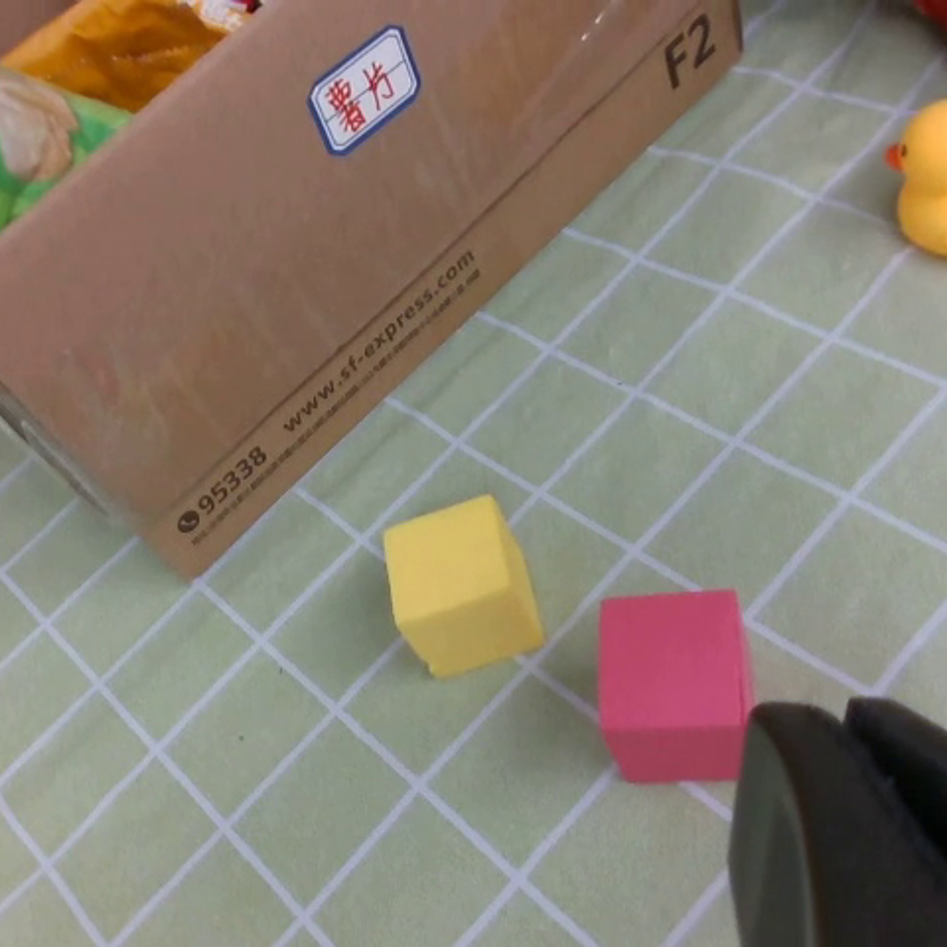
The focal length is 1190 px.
Suppose the pink cube at x=673, y=665 and the yellow block at x=462, y=600 trade spots. Would the pink cube at x=673, y=665 then be the one farther right in the image?
1) no
2) yes
1

If the image were flipped only top to bottom, which side of the pink cube at x=673, y=665 would the yellow block at x=462, y=600 be on, left or right?
1) left
2) right
1

